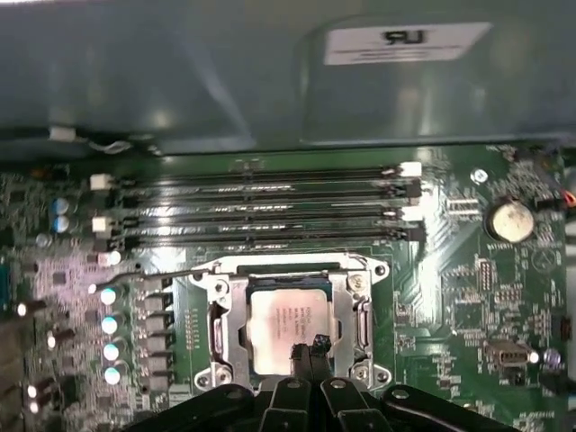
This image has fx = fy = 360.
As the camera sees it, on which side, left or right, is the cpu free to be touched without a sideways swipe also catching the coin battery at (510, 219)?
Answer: left
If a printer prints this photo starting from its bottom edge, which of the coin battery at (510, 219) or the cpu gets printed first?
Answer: the cpu
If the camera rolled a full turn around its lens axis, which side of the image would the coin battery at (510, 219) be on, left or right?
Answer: right
